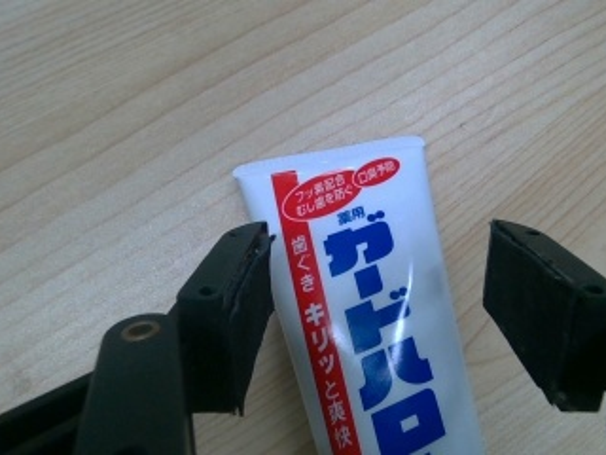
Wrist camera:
1. Point to the white toothpaste tube, then give the depth in inches.
column 370, row 313, 4.3 in
2. Range to the point at column 516, row 190 (inches)?
5.4 in
